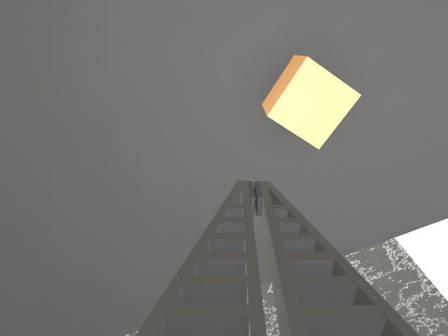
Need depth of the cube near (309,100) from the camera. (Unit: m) That's 0.196 m.
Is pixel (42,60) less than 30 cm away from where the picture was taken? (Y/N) Y
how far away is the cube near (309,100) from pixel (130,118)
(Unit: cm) It comes to 15.3 cm.
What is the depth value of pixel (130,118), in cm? I'd say 25.5 cm.
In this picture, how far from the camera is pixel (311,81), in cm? Somewhere near 19.1 cm.
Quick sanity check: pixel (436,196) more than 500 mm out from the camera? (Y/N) N
